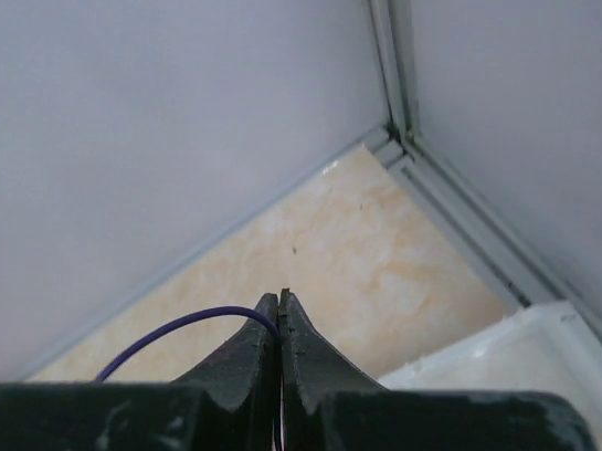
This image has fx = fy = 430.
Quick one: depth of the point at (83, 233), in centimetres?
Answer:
44.9 centimetres
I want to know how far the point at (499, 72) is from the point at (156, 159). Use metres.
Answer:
0.315 metres
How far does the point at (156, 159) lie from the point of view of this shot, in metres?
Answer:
0.427 metres
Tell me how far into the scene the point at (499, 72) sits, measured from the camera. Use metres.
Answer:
0.344 metres
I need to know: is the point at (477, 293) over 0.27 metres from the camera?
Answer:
yes
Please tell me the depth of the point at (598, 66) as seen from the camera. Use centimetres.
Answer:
25.8 centimetres
